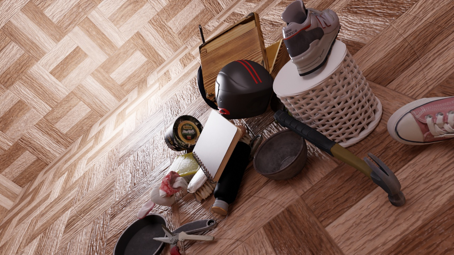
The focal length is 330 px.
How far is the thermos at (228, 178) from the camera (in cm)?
89.7
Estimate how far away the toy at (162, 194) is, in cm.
102.0
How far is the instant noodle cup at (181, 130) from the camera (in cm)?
126.5
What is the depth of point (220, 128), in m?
1.024
